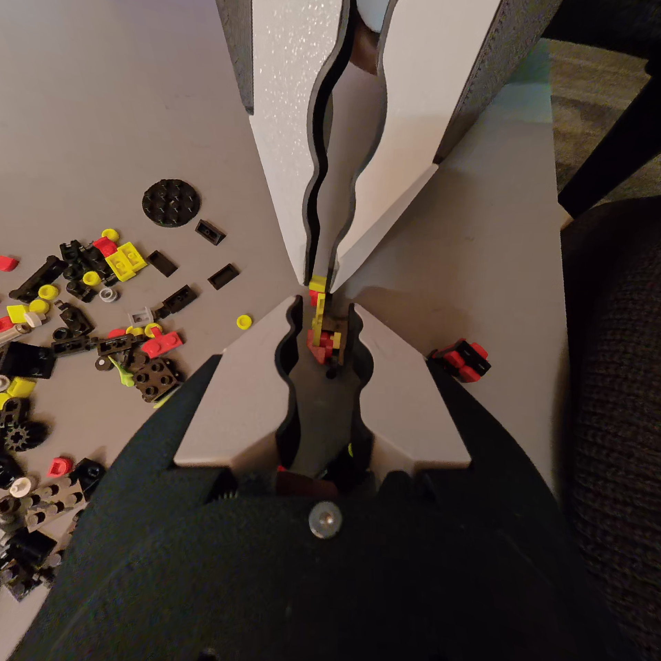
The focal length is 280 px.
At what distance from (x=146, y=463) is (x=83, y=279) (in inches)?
5.57

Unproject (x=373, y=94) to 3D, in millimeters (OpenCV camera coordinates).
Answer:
(31, -173, 203)

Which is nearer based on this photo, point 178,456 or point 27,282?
point 178,456

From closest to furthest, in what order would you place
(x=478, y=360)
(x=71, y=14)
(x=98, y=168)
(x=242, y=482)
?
(x=242, y=482) → (x=478, y=360) → (x=98, y=168) → (x=71, y=14)

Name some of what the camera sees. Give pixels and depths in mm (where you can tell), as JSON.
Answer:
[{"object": "single yellow round stud", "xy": [244, 321]}, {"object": "yellow brick", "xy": [317, 283], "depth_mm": 130}, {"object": "black round studded plate", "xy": [171, 201], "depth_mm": 168}]

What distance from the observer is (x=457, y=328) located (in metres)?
0.164

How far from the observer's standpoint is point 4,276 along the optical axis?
15.1 centimetres

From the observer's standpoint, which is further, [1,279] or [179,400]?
[1,279]

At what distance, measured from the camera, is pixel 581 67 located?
128.5 cm

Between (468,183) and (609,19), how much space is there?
0.408 feet

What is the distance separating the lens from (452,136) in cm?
8.4

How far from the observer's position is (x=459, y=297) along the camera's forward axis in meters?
0.169

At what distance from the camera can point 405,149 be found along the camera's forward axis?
0.287 ft

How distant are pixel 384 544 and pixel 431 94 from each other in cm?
11.0

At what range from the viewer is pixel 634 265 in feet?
0.502

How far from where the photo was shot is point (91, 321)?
0.489 ft

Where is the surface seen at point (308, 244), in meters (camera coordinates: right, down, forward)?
(-0.009, -0.034, 0.110)

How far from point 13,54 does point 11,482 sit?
0.894 ft
